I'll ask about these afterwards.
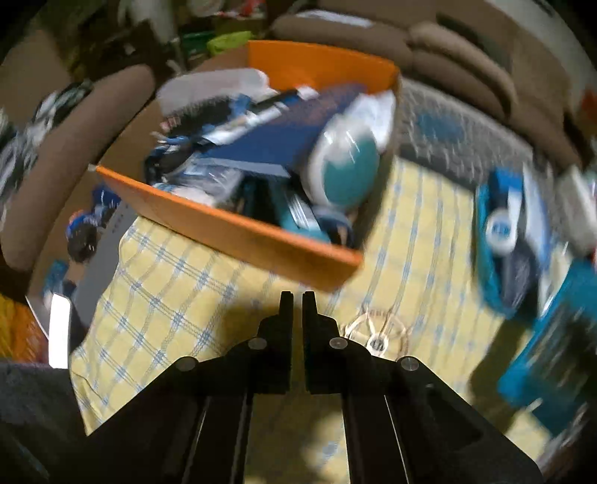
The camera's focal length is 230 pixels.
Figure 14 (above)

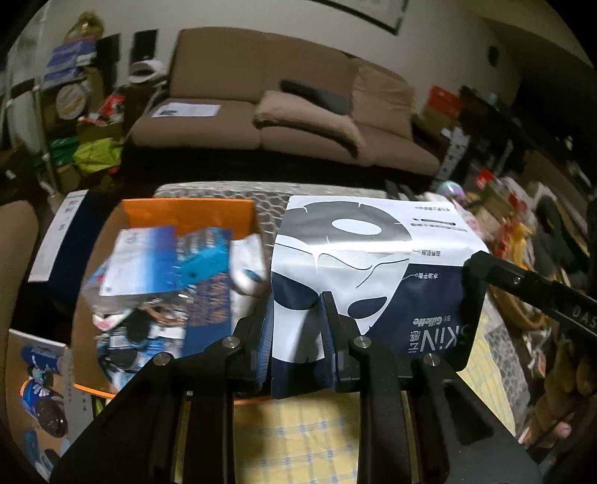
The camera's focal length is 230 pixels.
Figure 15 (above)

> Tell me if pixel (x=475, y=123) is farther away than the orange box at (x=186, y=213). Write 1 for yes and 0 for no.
1
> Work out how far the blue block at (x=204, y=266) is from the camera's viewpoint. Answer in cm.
About 26.2cm
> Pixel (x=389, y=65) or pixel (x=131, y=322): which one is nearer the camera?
Pixel (x=131, y=322)
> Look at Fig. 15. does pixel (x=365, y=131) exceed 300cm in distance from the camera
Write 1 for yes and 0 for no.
0
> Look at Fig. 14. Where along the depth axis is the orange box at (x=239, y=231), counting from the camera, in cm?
About 12.7cm
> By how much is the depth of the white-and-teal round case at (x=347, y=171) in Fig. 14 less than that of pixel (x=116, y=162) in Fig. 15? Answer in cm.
69.7cm
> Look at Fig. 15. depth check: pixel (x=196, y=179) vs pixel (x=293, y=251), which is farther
Pixel (x=196, y=179)
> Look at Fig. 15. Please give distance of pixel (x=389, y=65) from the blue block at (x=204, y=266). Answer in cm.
About 216.6cm
